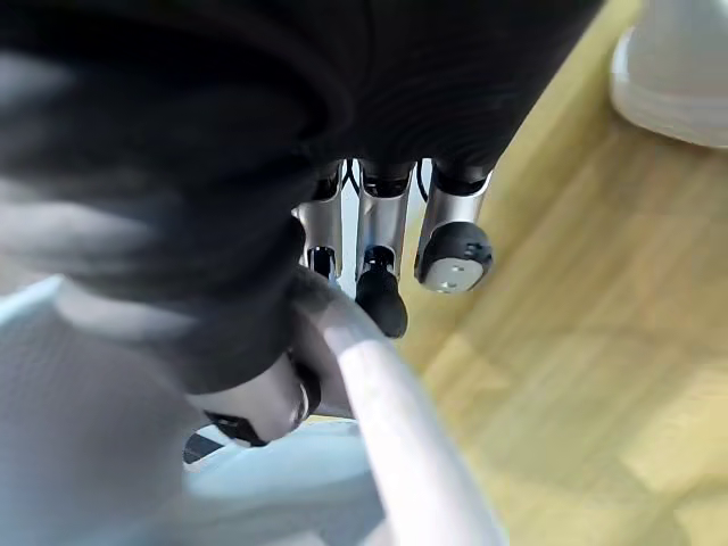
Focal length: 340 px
**Question:** How much is the distance from the spot at [596, 452] to the spot at [464, 220]?
Options: 48 millimeters | 11 millimeters | 23 millimeters | 99 millimeters
**Answer:** 99 millimeters

**Question:** How much is the distance from the spot at [349, 146] to the spot at [687, 178]?
Options: 139 millimeters | 268 millimeters
**Answer:** 139 millimeters

**Question:** How much is the distance from the spot at [314, 65] to the spot at [381, 377]?
Options: 73 millimeters | 50 millimeters | 34 millimeters
**Answer:** 50 millimeters

**Question:** At what distance from the camera does the spot at [687, 178] appear?
Options: 50 millimeters | 80 millimeters | 126 millimeters | 32 millimeters
**Answer:** 126 millimeters

